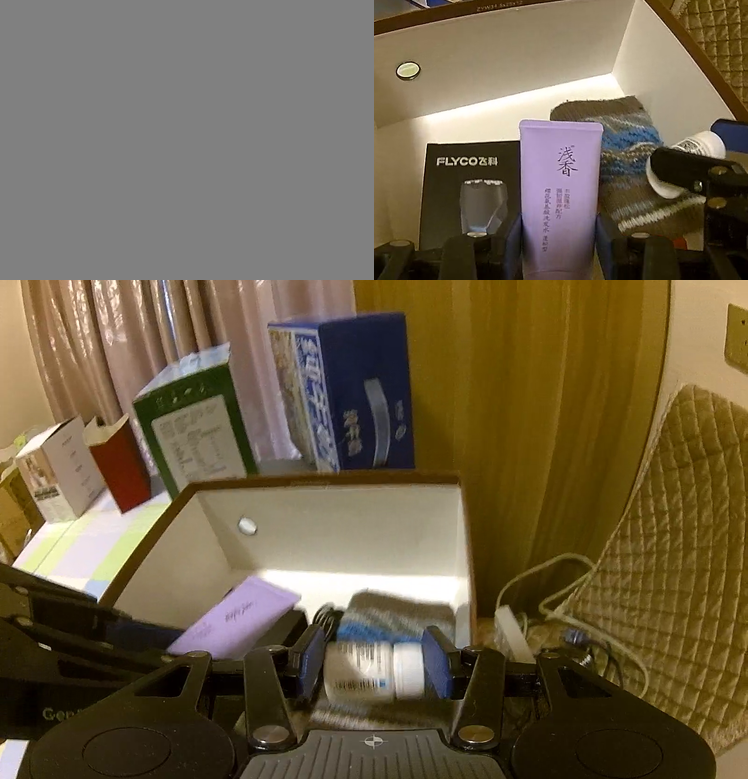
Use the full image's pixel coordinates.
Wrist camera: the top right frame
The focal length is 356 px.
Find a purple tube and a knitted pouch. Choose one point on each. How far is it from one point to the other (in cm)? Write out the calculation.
Purple tube: pixel (561, 183), depth: about 13.9 cm
Knitted pouch: pixel (617, 145), depth: about 27.6 cm
Offset in the image plane: about 4.5 cm
Depth offset = 27.6 - 13.9 = 13.7 cm
Total distance = sqrt(offset in the image plane^2 + depth offset^2) = sqrt(4.5^2 + 13.7^2) = 14.4 cm
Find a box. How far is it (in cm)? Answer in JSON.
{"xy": [485, 60], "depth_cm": 28.1}
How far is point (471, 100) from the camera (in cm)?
31.6
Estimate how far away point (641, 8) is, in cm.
28.2
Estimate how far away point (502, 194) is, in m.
0.233
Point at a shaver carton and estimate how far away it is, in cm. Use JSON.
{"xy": [465, 183], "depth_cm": 23.3}
